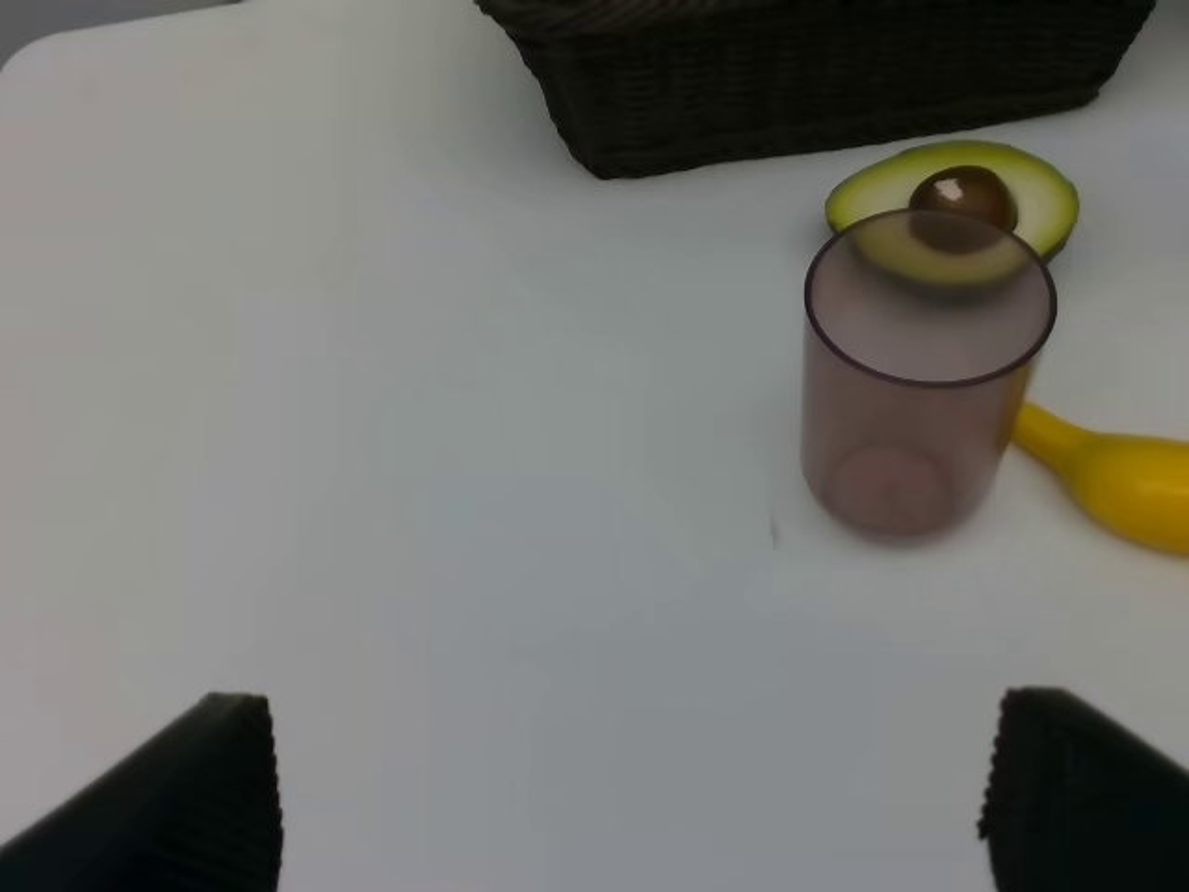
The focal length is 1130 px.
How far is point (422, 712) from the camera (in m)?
0.347
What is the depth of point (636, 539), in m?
0.379
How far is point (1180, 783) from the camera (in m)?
0.091
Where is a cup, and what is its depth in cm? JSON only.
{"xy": [924, 383], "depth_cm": 29.5}
